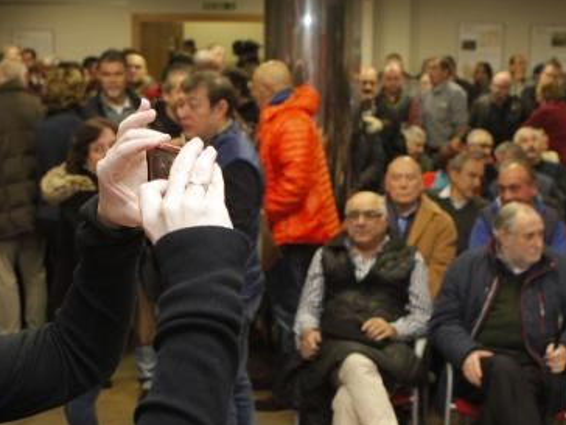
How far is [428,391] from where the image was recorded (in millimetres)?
4177

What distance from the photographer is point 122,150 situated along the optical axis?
3.34ft

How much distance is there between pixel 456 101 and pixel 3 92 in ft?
14.7

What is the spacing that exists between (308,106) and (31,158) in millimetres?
1472

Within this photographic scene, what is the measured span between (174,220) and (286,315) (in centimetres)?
351

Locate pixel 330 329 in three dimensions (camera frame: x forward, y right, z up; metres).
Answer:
(3.80, 0.19, -0.45)

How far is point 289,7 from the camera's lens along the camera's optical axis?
627cm

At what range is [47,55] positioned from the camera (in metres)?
12.6

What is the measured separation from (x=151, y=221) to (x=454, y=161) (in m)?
3.98

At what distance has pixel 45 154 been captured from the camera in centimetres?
488

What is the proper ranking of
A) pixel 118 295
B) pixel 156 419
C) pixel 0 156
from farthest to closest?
pixel 0 156 > pixel 118 295 > pixel 156 419

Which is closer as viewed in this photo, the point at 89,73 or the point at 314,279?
the point at 314,279

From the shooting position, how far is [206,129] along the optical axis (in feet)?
11.0

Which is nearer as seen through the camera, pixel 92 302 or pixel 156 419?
pixel 156 419

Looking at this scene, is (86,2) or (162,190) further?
(86,2)

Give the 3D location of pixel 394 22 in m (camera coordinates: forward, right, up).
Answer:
(11.84, 1.36, 2.33)

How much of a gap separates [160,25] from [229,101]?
10210 millimetres

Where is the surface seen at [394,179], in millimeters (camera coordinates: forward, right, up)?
(4398, 505, 149)

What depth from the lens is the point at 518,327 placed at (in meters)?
3.66

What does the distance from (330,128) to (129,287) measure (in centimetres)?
525

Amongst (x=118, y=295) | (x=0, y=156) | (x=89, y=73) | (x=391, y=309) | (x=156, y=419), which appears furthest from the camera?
(x=89, y=73)

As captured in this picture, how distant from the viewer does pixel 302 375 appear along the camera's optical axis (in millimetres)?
3775

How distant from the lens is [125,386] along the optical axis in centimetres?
489
